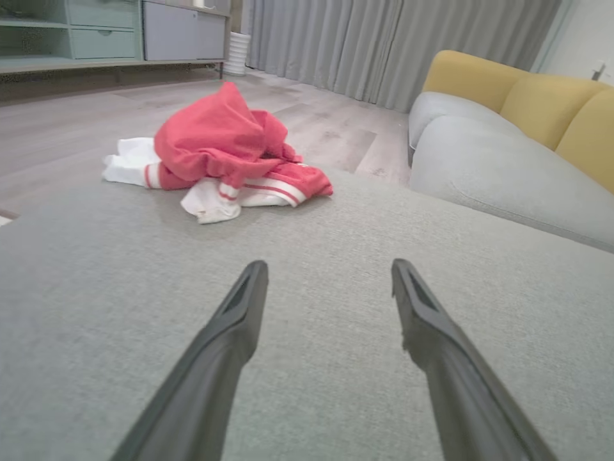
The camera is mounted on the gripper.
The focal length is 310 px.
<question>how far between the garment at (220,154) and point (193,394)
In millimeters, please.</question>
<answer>My estimate is 238 millimeters.</answer>
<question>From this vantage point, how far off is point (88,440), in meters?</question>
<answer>Maybe 0.15 meters.</answer>
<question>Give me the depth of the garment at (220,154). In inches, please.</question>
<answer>That's 11 inches.</answer>
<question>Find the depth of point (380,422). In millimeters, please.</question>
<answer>Maybe 168 millimeters.</answer>
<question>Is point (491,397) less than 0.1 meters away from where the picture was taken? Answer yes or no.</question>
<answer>Yes.</answer>
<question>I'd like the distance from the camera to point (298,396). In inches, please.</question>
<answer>Its depth is about 7 inches.</answer>
